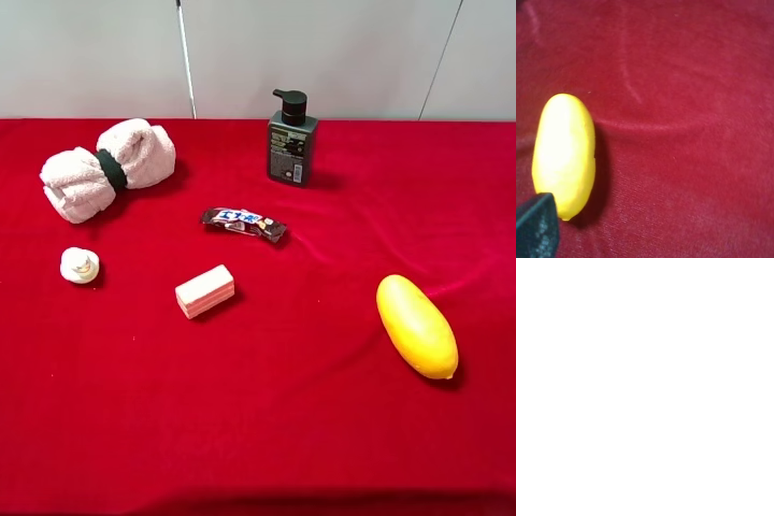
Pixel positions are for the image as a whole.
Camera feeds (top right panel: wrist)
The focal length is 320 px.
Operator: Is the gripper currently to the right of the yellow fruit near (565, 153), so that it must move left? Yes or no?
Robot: yes
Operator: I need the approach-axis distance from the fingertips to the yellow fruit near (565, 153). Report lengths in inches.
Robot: 6.7 inches
